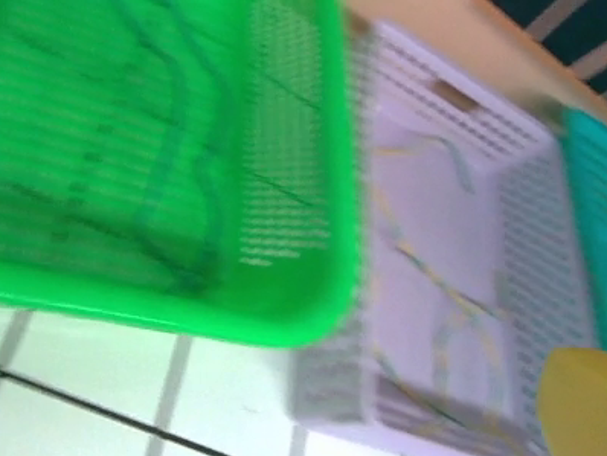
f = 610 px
[request] From the wrist camera view, is the green basket seen at (112, 128) on the gripper's left side?
[reply] Yes
[request] Tell me whether the jaws would still fall short of the green basket seen at (112, 128) once pushed 40 cm along their axis.
[reply] No
